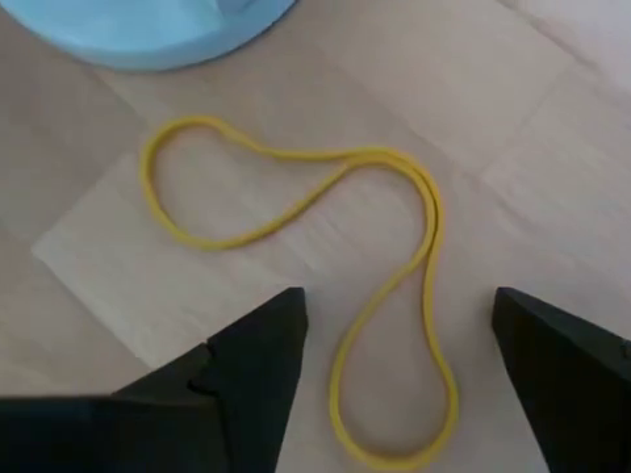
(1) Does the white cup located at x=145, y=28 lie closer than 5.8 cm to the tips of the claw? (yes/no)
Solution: no
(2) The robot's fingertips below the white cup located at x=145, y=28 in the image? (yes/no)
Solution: yes
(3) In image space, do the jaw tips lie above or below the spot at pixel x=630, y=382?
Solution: above
